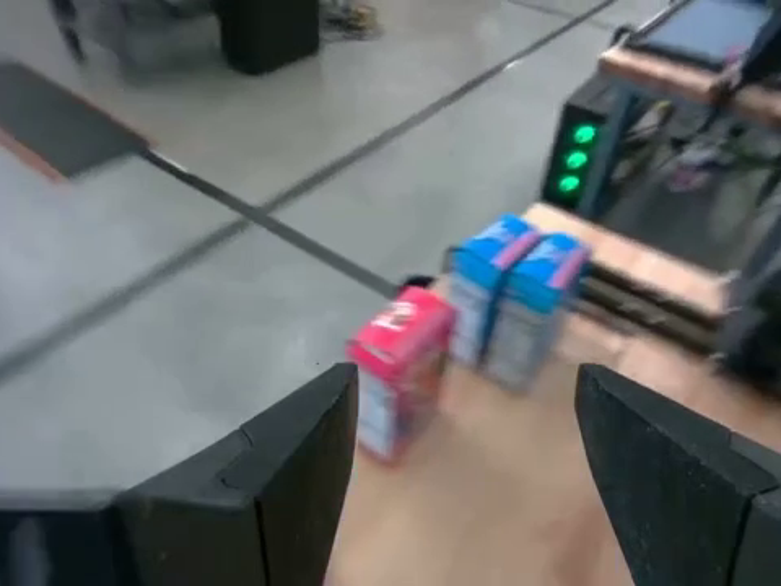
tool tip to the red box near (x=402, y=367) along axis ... 20.1 centimeters.
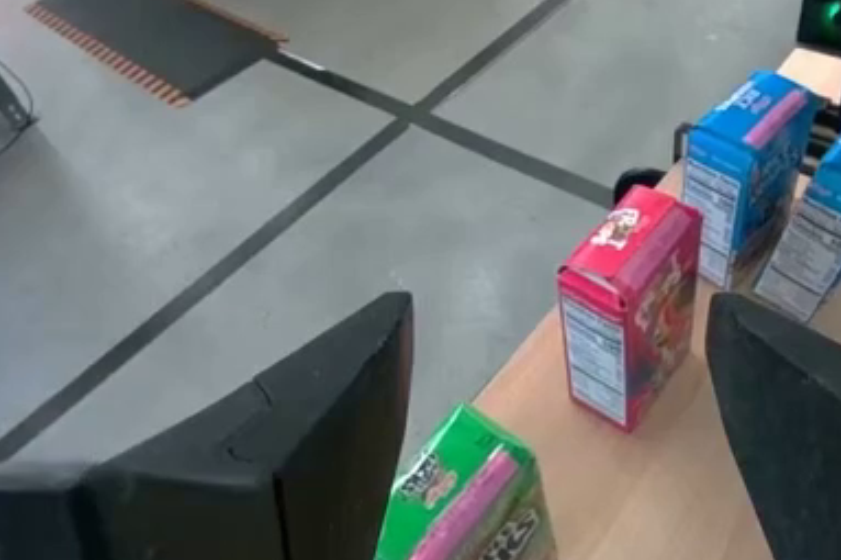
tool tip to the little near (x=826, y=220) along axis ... 25.8 centimeters.
